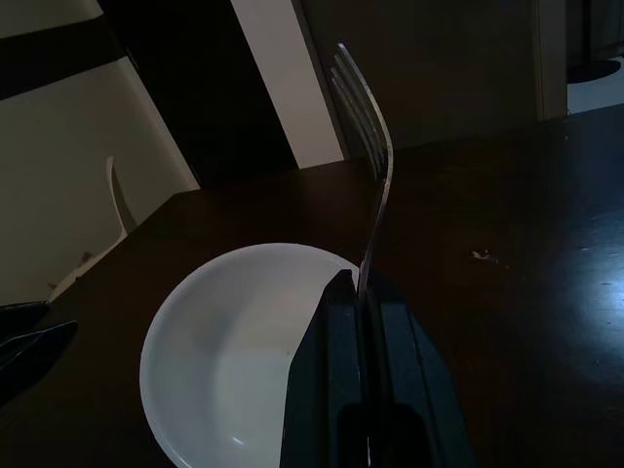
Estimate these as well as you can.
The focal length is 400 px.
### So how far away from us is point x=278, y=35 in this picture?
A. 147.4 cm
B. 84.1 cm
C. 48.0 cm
B

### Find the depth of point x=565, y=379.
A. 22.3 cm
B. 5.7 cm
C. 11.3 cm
A

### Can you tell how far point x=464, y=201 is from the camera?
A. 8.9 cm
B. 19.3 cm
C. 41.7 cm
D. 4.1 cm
C

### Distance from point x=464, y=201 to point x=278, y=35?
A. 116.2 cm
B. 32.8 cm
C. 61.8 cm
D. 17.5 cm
C

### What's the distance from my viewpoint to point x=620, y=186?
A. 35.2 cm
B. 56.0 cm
A

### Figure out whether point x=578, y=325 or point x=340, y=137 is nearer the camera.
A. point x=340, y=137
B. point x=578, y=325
B

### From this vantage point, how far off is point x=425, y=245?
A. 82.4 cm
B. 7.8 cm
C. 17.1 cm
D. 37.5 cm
D

